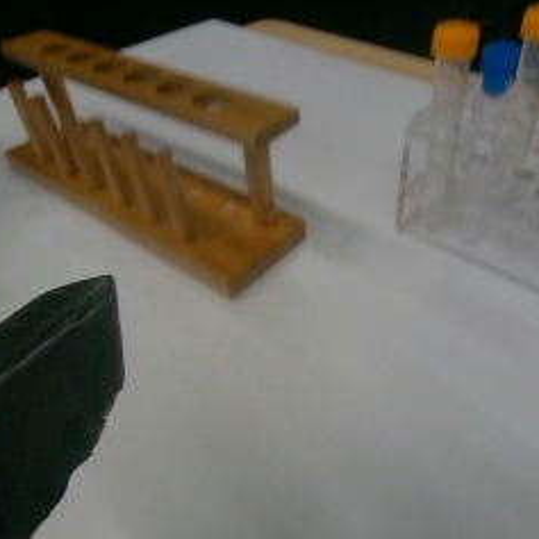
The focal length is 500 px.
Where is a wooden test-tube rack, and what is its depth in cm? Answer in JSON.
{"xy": [217, 226], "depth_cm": 29.8}
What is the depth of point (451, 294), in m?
0.272
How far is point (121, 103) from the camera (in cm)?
46.9
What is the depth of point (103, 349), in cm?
7.8
